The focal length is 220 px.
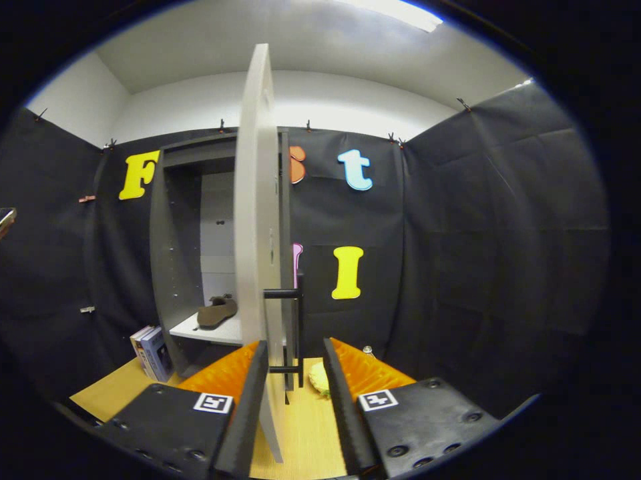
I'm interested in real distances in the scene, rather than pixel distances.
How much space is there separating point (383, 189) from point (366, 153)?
258 millimetres

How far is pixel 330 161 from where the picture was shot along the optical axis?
1.095 meters

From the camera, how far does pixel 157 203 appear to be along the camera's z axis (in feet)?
1.568

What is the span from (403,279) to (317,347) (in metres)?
0.650

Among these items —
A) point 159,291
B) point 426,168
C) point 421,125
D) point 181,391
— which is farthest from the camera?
point 421,125

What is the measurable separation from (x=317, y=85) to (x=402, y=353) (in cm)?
200.6

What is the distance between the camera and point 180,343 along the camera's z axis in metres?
0.521

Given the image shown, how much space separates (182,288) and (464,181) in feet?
3.903

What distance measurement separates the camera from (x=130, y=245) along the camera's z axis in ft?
2.550

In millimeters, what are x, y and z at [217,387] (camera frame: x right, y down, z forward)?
(-49, 84, 76)

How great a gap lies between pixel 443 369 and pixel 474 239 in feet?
2.276

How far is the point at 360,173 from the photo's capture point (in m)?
1.120

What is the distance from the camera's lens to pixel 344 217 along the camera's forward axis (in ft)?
3.639

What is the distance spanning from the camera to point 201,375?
0.272ft

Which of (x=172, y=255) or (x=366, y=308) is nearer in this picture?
(x=172, y=255)

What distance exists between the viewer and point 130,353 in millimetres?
690

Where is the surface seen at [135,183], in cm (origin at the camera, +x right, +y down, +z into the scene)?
(-93.4, -35.8, 79.0)

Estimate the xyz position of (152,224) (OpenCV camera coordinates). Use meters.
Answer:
(-0.447, -0.055, 0.462)

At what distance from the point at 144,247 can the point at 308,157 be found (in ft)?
3.214

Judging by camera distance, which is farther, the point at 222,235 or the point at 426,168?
the point at 426,168

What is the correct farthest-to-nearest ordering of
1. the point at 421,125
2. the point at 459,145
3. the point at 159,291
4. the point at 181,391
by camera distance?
the point at 421,125, the point at 459,145, the point at 159,291, the point at 181,391

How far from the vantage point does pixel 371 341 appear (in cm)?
113.8

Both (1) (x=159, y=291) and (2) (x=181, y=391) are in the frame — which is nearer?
(2) (x=181, y=391)
